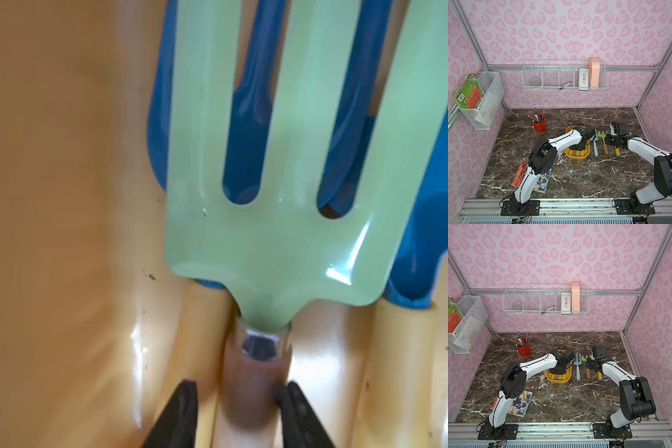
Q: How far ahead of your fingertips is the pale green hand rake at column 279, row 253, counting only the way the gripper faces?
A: Around 0.016 m to go.
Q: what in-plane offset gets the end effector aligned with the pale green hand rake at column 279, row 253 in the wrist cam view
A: Shift it 0.013 m to the right and 0.042 m up.
